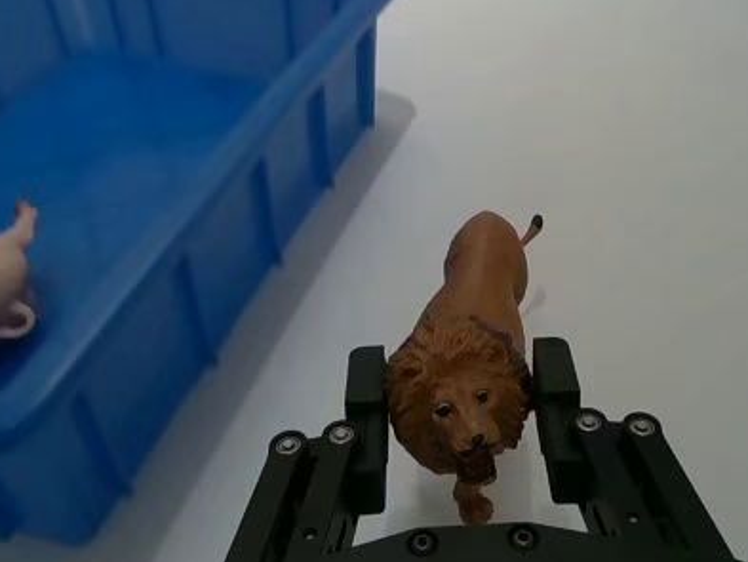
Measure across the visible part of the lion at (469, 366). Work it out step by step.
Physical span ≈ 3.0 cm
Opposite edges: (389, 362), (528, 370)
Span in the image = √((528 - 389)² + (370 - 362)²) = 139 px
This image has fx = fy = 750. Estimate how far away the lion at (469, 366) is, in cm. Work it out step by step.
Depth = focal length × physical span / span in the image = 750 × 3.0 / 139 = 16.2 cm
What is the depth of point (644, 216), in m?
0.320
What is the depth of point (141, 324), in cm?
19.8
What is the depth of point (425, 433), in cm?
15.7
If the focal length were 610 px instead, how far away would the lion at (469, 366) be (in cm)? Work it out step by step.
Depth = focal length × physical span / span in the image = 610 × 3.0 / 139 = 13.2 cm
